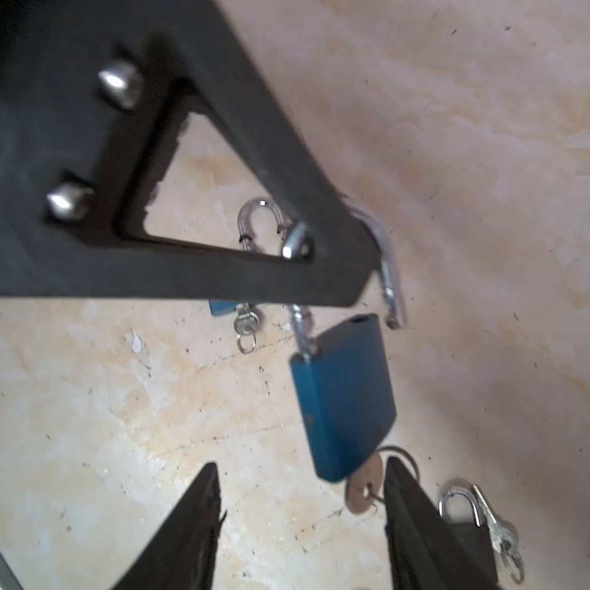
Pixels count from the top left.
1. In a photo editor, should I drag the key at (503,537) left or right to bring it horizontally closer to the padlock at (340,362)?
Options: right | left
left
2. Which sits closer to the frame's right border: the key at (503,537) or the padlock at (340,362)?
Options: the key | the padlock
the key
3. If a portrait-mode effect kept the foreground crisp and blurred the background, which of the padlock at (340,362) or the key at (503,537) would end up sharper?
Options: the padlock | the key
the padlock
4. Would the padlock at (340,362) lead if the padlock at (340,362) and the key at (503,537) got reeled in toward the camera together?
Options: yes | no
yes
